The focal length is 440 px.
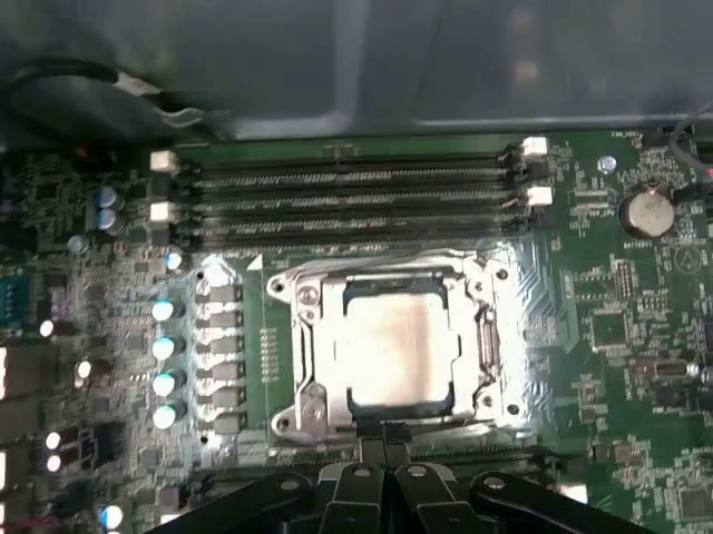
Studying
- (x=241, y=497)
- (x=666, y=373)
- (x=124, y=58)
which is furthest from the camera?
(x=666, y=373)

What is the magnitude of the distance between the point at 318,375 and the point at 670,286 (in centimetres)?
15.9

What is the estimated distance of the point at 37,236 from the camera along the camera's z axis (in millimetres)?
184

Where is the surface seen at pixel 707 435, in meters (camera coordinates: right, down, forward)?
(0.151, 0.070, 0.188)

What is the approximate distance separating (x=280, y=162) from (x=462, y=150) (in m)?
0.080

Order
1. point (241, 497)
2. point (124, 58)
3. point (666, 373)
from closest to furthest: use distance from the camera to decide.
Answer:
point (241, 497) < point (124, 58) < point (666, 373)

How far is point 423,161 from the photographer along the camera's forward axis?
0.192 metres

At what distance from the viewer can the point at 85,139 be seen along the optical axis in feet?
0.588

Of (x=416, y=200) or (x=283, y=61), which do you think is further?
(x=416, y=200)

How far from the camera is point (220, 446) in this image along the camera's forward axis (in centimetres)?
17.9

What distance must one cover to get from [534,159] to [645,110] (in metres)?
0.057

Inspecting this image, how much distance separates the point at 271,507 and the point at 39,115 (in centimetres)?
15.4

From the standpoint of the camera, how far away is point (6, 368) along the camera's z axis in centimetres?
15.1

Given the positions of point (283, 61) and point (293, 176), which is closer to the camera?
point (283, 61)

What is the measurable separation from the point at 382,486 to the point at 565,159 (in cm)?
16.3

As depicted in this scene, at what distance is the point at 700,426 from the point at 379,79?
19.7cm

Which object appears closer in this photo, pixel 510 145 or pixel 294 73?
pixel 294 73

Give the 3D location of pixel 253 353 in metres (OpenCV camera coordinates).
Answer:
(-0.043, 0.034, 0.183)

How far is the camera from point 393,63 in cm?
14.3

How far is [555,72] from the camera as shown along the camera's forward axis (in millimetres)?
154

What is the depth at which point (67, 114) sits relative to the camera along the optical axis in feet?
0.520

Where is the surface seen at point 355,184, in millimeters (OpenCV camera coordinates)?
(0, -38, 189)

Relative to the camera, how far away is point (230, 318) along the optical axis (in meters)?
0.179
